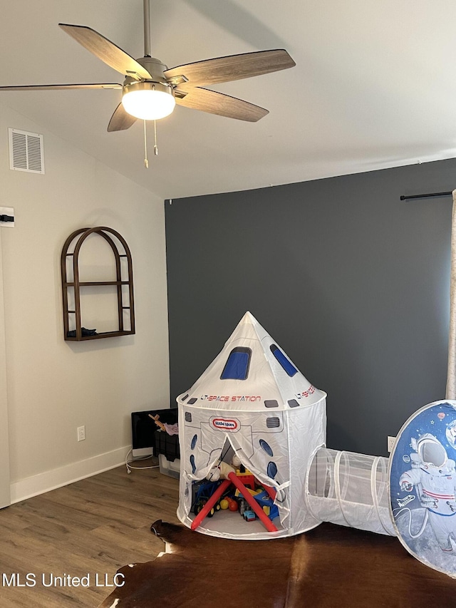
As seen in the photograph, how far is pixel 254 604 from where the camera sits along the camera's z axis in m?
2.56

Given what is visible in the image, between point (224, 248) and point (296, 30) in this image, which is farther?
point (224, 248)

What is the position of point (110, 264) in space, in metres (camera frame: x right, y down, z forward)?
(-0.93, -0.32, 4.50)

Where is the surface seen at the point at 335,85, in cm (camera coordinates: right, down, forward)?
(55, -112, 290)

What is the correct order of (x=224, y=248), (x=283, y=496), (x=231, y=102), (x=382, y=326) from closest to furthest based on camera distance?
(x=231, y=102), (x=283, y=496), (x=382, y=326), (x=224, y=248)

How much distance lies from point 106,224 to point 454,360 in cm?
271

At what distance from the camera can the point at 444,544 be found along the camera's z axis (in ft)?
7.98

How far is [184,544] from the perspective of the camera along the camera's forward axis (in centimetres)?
314

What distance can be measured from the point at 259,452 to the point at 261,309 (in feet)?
4.81

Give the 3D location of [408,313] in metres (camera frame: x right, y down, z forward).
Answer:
(1.19, 0.06, 3.72)

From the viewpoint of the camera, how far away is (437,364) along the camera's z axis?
3621mm

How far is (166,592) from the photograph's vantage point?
8.75ft

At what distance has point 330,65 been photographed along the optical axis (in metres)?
2.74

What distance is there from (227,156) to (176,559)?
257 cm

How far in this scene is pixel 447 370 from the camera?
140 inches

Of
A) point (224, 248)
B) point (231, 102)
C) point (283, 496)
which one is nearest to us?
point (231, 102)

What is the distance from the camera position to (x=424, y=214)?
3.63 metres

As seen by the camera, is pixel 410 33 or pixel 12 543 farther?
pixel 12 543

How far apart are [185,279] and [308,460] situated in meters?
2.14

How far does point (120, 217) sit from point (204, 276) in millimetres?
839

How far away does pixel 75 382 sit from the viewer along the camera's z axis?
422 centimetres

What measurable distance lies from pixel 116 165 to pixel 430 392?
2.83 meters

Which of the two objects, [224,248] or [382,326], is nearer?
[382,326]
